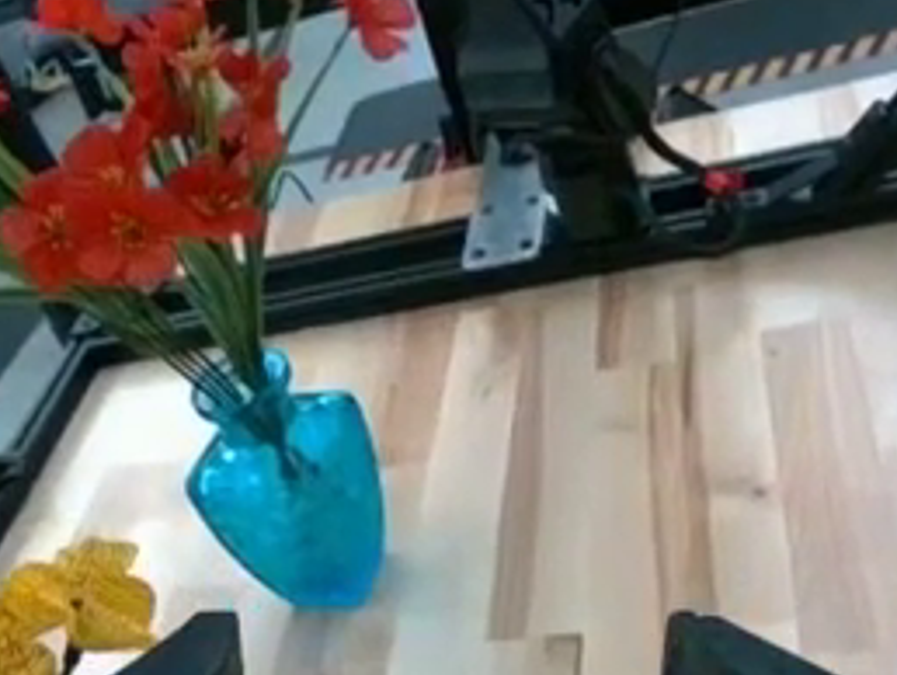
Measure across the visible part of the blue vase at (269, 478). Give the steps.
Real size: about 8.7 cm
Opposite edges: (189, 478), (377, 478)
Size in the image = 377 - 189 = 188 px
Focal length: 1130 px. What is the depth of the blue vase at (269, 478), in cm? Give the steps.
Depth = focal length * real size / size in the image = 1130 * 8.7 / 188 = 52.3 cm
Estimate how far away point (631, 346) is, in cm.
62.7
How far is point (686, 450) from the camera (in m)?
0.550
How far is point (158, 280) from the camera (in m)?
0.322
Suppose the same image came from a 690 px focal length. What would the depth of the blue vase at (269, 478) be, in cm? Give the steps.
Depth = focal length * real size / size in the image = 690 * 8.7 / 188 = 31.9 cm
